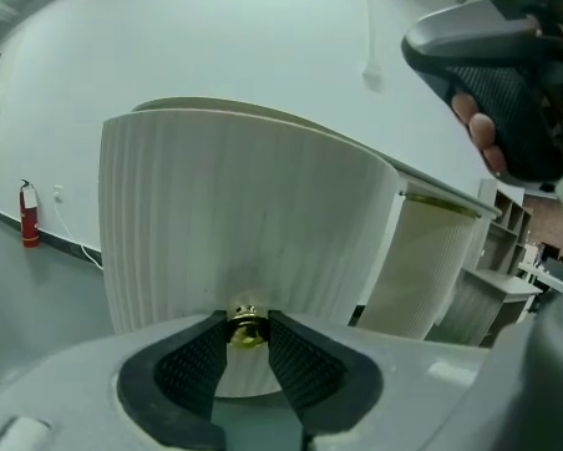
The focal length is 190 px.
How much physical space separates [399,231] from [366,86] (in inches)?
28.12

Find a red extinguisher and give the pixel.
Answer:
[30, 212]

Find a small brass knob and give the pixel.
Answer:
(248, 328)

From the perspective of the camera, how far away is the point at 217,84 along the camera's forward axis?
0.713 m

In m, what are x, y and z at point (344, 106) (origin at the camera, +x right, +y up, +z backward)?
(0.315, 0.562, -0.802)

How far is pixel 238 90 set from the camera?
2.406ft

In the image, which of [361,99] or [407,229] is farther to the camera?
[361,99]

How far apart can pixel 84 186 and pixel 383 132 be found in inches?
66.24

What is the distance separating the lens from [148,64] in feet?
2.060

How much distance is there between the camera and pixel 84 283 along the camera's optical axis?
0.692 metres

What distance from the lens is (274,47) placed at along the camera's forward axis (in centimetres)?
69.5

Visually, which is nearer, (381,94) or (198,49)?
(198,49)

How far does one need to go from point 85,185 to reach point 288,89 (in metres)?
1.240

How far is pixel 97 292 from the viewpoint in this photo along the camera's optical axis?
27.62 inches

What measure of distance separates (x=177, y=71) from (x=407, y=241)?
1.239 metres

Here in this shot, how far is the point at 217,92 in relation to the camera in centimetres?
72.5

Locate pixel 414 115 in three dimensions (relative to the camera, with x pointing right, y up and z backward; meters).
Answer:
(0.738, 0.583, -0.846)

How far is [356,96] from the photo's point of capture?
0.794 meters
